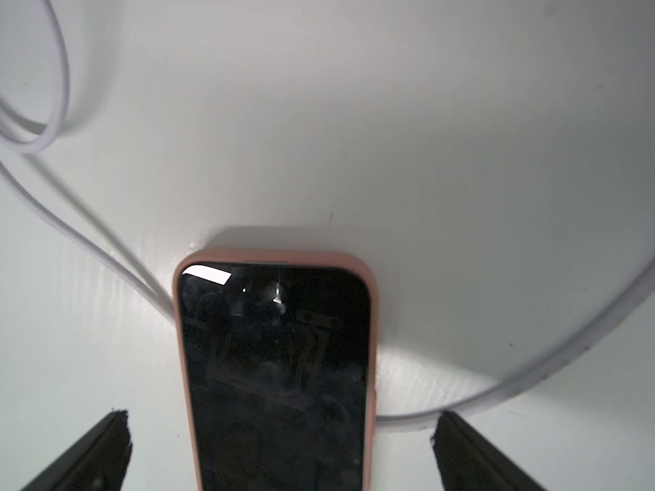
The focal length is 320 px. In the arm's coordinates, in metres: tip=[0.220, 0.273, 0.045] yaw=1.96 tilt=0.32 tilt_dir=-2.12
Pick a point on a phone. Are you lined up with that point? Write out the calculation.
Phone: pixel (276, 315)
Spot straight below the gripper: (294, 381)
Error right in the picture ≈ -0.007 m
Error up in the picture ≈ 0.025 m
Picture right, in the arm's axes = (cos(yaw), sin(yaw)) = (cos(1.96), sin(1.96)) = (-0.379, 0.925)
Picture up, in the arm's axes = (-sin(yaw), cos(yaw)) = (-0.925, -0.379)
Move = error right × picture right + error up × picture up = -0.007 × (-0.379, 0.925) + 0.025 × (-0.925, -0.379) = (-0.020, -0.016) m
Goal = tip + move = (0.220, 0.273) + (-0.020, -0.016) = (0.200, 0.257) m
Distance to move = √((-0.020)² + (-0.016)²) = 0.026 m
Lined up (within 0.02 m)? 0.026 ≥ 0.02, so no
